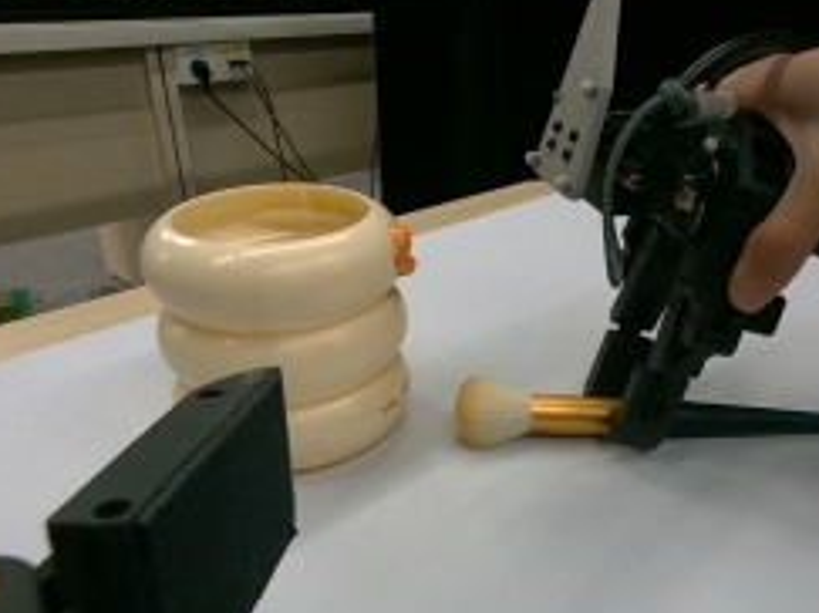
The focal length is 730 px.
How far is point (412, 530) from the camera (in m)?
0.277
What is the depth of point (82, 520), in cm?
6.4
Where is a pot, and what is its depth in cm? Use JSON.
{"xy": [284, 338], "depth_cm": 27.1}
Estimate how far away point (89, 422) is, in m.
0.329
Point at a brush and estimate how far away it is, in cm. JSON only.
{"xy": [537, 412], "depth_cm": 32.0}
